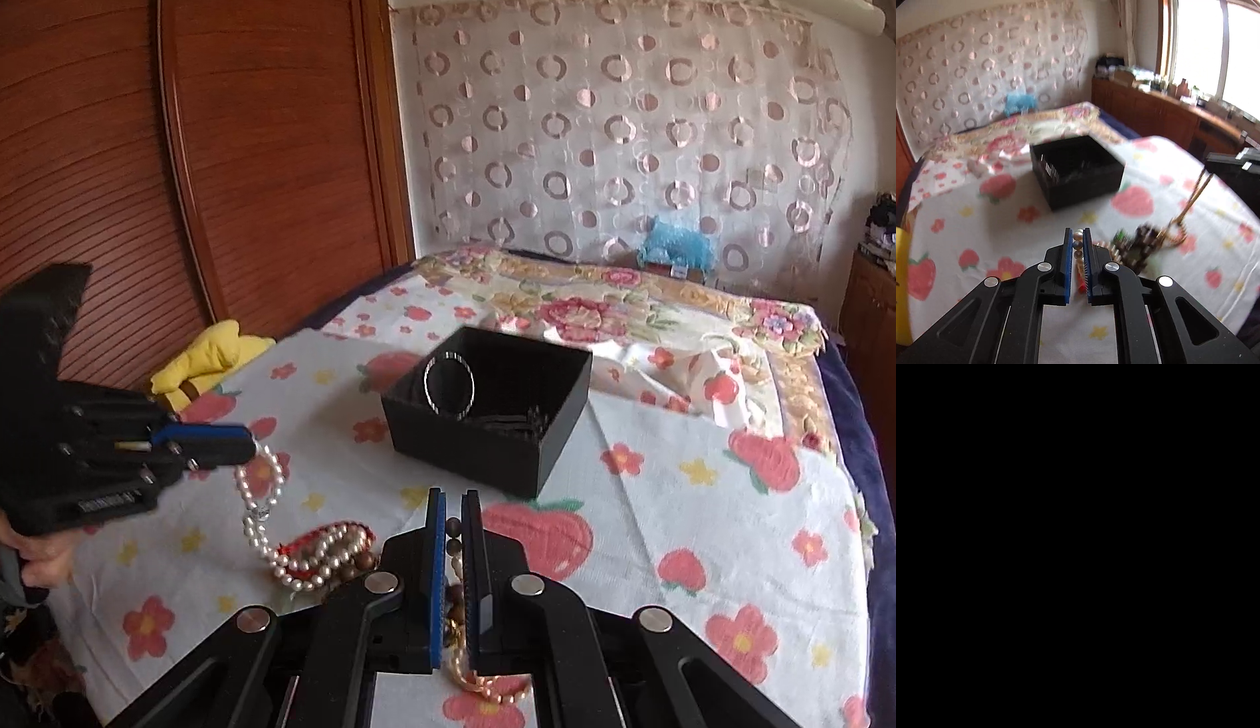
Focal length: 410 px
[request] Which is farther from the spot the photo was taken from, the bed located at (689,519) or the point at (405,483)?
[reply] the point at (405,483)
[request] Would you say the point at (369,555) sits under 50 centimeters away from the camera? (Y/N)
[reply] Y
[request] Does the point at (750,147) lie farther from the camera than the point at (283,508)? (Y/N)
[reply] Y
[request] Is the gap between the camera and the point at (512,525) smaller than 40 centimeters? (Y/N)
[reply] Y
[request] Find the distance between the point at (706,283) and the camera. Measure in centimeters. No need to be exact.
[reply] about 163 centimeters
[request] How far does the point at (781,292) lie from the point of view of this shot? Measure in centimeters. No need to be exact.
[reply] about 150 centimeters
